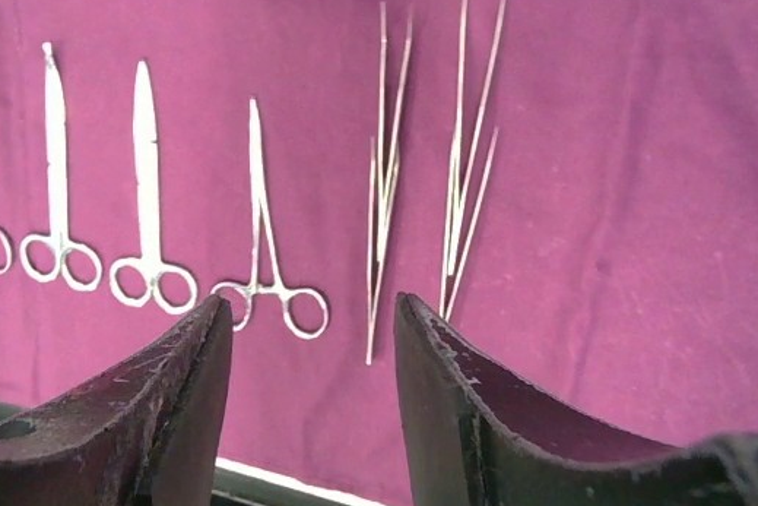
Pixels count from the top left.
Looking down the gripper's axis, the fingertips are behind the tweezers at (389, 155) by 13 centimetres.
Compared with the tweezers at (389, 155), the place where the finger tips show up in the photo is lower.
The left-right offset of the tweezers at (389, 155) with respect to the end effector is 3 centimetres to the right.
